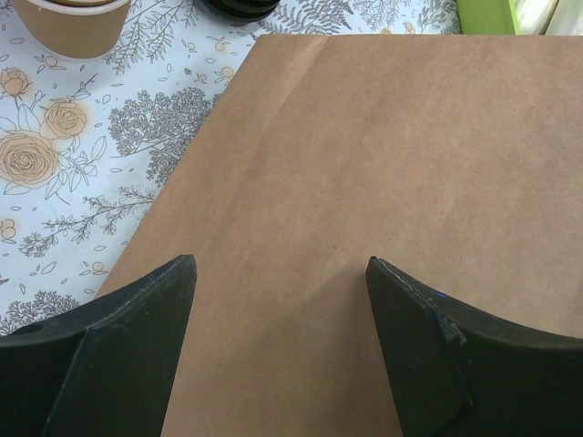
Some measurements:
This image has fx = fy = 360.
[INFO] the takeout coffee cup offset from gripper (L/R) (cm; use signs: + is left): 12.6
